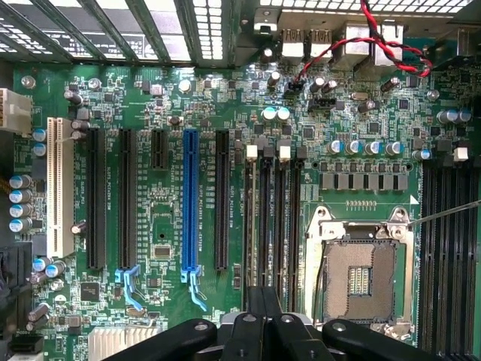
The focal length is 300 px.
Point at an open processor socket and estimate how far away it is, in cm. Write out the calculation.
Position in the image: (360, 274)
Endpoints: (305, 272), (412, 273)
Apparent span = sqrt((412 - 305)^2 + (273 - 272)^2) = 107 px
True span ≈ 7.7 cm
Depth = focal length * true span / apparent span = 300 * 7.7 / 107 = 21.6 cm
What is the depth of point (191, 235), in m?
0.19
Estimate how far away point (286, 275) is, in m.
0.20
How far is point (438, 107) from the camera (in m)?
0.20
